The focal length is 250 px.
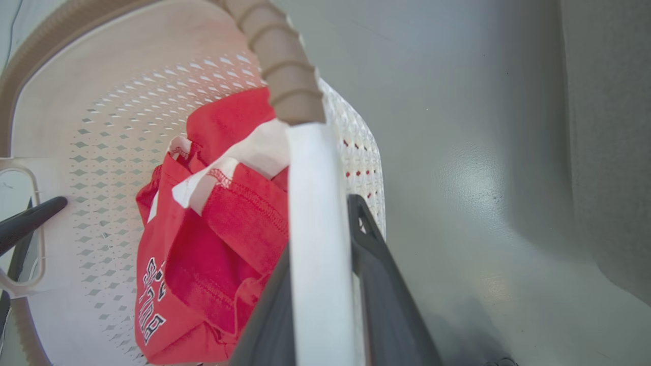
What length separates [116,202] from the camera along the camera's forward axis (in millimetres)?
230

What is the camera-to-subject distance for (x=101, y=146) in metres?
0.210

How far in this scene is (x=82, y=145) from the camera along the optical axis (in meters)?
0.199

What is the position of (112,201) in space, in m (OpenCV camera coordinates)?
(-0.200, 0.016, 0.227)

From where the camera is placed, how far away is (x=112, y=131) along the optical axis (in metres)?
0.207

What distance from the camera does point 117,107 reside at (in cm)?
19.1

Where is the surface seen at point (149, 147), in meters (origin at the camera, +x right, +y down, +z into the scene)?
(-0.168, -0.035, 0.234)

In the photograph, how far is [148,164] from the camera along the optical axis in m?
0.239

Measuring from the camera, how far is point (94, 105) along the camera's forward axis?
0.595 ft

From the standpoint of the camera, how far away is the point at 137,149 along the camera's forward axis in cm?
22.8

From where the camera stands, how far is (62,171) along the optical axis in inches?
7.71

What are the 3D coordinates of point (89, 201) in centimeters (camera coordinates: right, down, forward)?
(-21.1, 1.6, 21.5)
